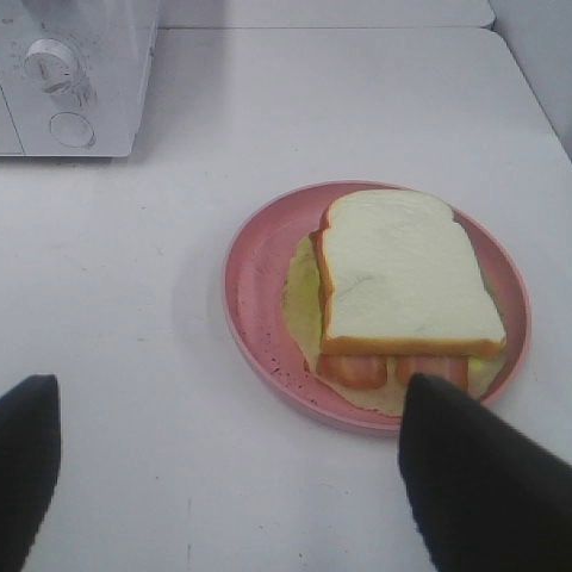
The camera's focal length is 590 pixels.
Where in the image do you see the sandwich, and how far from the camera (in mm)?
[405, 286], 383 mm

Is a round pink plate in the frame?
Yes

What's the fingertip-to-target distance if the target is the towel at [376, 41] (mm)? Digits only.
No towel in view

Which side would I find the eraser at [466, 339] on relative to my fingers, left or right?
Not in view

